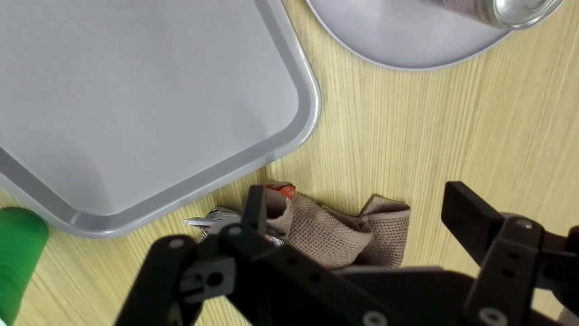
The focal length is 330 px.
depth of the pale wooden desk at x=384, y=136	36.9 cm
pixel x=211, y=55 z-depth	29.1 cm
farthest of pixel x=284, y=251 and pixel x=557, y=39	pixel x=557, y=39
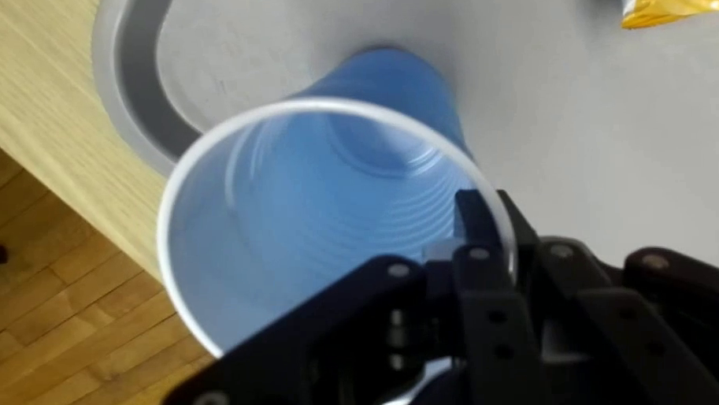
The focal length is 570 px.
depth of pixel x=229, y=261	17.6 cm
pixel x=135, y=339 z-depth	130.5 cm
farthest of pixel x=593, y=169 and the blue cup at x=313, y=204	pixel x=593, y=169
